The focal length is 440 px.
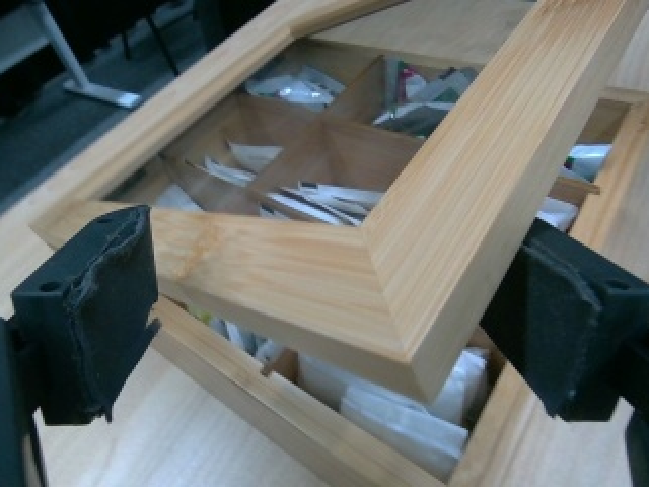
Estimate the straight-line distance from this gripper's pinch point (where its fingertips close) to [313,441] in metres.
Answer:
0.07

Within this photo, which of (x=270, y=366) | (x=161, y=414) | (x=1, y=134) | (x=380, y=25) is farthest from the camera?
(x=1, y=134)

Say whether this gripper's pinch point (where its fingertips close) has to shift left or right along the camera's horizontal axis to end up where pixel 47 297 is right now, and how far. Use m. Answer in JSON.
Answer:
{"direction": "left", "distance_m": 0.036}

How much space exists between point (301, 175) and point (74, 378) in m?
0.21

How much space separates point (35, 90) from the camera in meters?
1.94

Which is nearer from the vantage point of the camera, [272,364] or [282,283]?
[282,283]

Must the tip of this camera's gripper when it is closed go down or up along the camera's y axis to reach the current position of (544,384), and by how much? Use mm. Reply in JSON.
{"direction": "down", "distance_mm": 19}

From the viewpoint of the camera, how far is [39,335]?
0.188 feet

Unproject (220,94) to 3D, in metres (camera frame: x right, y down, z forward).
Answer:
(-0.069, -0.098, 0.285)

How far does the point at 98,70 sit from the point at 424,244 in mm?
2375

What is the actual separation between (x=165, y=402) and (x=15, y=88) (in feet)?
7.34

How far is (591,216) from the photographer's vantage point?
0.19m

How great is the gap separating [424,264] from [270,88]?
261 millimetres

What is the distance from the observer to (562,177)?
0.658 feet

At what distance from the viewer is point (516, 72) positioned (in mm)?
104

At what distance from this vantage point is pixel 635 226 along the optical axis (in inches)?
10.76

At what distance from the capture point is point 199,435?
22.0cm

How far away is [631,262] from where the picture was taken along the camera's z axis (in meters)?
0.26

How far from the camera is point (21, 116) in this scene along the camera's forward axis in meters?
1.84

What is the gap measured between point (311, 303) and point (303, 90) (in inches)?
10.23

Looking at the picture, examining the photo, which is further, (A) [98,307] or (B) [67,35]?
(B) [67,35]

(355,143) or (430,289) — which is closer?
(430,289)

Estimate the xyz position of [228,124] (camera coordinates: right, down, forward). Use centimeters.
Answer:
(-6.4, -7.9, 28.7)

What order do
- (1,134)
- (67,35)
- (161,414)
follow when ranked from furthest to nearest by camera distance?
(67,35) → (1,134) → (161,414)

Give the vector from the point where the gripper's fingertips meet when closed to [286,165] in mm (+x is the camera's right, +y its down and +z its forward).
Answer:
(-20, -45, 132)

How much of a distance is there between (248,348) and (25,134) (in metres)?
2.04

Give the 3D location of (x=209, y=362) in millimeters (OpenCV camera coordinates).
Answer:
(-44, 45, 165)
